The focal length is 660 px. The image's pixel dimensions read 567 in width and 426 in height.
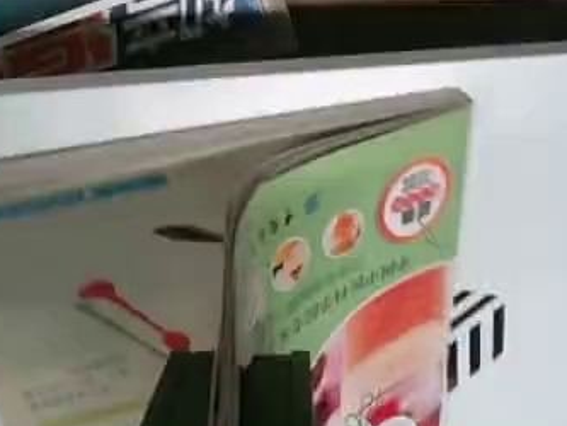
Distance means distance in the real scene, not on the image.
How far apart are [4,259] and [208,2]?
0.497 ft

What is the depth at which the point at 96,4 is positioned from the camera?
271 millimetres

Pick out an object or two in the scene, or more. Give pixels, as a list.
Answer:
- green cover [370,276]

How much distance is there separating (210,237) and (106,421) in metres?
0.080

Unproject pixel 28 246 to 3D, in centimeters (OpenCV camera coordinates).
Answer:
(-7.5, 1.0, 19.2)

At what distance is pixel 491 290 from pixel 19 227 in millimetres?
185

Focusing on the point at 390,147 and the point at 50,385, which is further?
the point at 50,385

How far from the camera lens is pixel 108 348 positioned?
218 mm

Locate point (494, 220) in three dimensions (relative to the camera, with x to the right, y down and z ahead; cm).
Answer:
(8.1, 0.3, 25.3)

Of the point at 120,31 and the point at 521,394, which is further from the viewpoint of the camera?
the point at 521,394

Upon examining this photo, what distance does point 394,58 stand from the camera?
206mm

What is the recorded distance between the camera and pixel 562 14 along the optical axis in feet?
1.122

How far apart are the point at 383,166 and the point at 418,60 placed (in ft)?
0.122

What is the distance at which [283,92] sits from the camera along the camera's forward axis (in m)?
0.195

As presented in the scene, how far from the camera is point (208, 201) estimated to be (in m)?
0.200

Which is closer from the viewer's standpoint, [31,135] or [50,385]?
[31,135]

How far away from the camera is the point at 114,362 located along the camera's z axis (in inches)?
8.72

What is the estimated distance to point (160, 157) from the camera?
189mm
